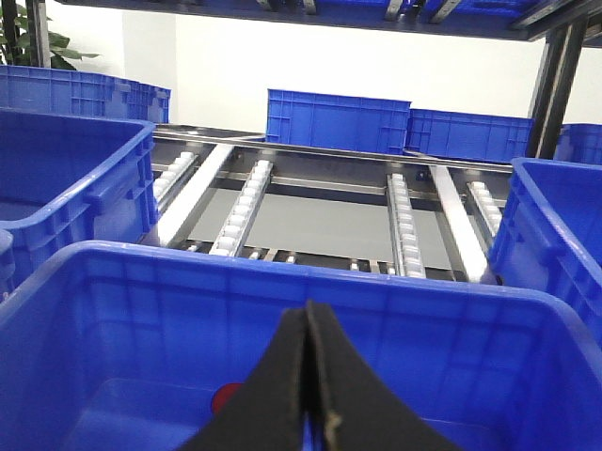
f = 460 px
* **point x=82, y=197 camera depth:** 0.498 meters.
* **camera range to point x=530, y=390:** 0.387 meters.
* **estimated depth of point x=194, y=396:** 0.451 meters.
